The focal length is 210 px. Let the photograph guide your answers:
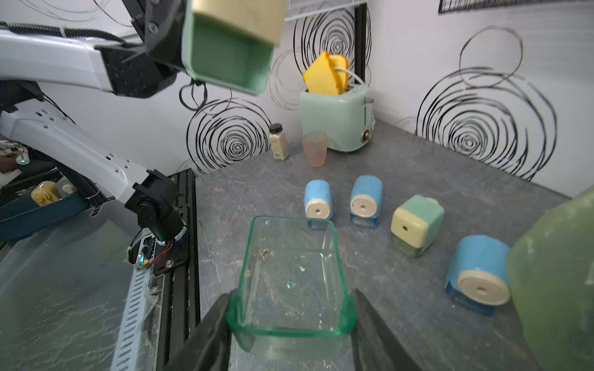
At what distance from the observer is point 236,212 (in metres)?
0.537

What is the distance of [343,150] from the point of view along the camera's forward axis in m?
0.638

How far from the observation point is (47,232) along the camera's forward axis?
61.0 cm

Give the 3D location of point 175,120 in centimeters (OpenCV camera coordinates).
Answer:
(-37.7, -19.5, 67.7)

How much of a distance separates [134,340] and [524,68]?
87.0 centimetres

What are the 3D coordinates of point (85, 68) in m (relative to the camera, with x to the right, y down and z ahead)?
(-0.279, -0.147, 0.280)

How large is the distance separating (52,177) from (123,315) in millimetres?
664

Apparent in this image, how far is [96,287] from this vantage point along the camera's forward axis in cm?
42.9

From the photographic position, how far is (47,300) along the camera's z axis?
42.7cm

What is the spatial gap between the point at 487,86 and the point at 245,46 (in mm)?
622

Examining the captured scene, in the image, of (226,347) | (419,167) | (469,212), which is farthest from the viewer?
(419,167)

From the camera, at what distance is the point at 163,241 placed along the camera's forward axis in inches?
18.57

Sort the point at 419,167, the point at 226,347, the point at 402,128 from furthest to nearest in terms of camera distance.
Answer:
the point at 402,128 > the point at 419,167 > the point at 226,347

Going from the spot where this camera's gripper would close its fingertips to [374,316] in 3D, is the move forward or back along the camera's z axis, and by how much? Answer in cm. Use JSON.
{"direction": "back", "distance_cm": 1.8}

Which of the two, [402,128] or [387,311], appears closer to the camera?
[387,311]

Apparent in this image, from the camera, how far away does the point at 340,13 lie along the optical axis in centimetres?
71.3

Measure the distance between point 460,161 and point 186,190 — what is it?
0.778 meters

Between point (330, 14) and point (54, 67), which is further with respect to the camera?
point (330, 14)

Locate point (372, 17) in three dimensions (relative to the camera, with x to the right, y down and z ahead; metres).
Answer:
(0.278, -0.533, 0.709)

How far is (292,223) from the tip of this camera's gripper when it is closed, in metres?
0.052

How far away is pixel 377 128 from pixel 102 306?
862 mm

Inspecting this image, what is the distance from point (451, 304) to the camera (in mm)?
301

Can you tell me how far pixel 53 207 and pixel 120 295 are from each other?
0.435 metres

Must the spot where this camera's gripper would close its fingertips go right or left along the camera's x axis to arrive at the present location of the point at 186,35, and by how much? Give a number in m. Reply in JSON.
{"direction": "left", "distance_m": 0.066}

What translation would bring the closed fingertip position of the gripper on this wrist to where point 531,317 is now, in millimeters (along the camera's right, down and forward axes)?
(199, 52, 76)

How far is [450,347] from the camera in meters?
0.265

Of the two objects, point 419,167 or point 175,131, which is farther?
point 175,131
